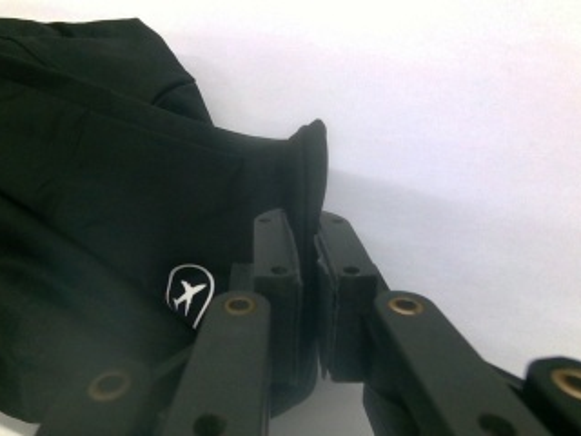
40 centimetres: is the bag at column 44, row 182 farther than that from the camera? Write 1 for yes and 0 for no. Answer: 0
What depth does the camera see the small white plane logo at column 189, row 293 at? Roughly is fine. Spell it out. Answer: fifteen centimetres
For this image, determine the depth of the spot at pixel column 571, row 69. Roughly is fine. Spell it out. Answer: twenty-two centimetres
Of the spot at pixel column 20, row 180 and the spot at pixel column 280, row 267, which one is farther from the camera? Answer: the spot at pixel column 20, row 180
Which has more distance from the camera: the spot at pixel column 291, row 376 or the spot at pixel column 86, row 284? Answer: the spot at pixel column 86, row 284
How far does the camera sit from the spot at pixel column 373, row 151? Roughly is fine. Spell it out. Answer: eighteen centimetres
